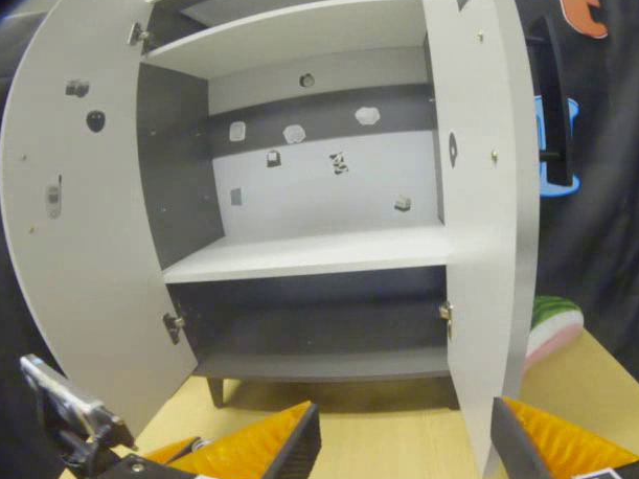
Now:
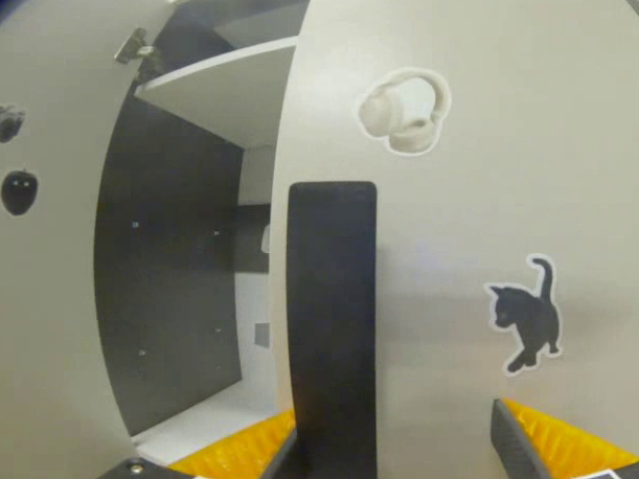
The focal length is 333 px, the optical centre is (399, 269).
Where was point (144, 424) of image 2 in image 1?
[169, 262]
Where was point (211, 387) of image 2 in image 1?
[205, 237]
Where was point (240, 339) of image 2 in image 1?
[220, 203]
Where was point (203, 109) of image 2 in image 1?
[183, 62]
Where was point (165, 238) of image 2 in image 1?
[170, 141]
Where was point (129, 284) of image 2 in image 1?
[154, 167]
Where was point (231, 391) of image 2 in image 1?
[218, 240]
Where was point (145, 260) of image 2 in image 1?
[162, 153]
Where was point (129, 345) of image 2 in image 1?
[156, 202]
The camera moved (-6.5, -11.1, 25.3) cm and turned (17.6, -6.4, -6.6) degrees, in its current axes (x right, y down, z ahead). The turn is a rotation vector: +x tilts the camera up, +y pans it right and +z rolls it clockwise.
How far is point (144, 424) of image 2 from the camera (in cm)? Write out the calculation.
Match in image 1: (169, 262)
Lens distortion: too large to triangulate
Depth ≈ 24.2 cm
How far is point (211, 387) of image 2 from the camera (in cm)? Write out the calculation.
Match in image 1: (205, 237)
Lens distortion: too large to triangulate
Depth ≈ 38.0 cm
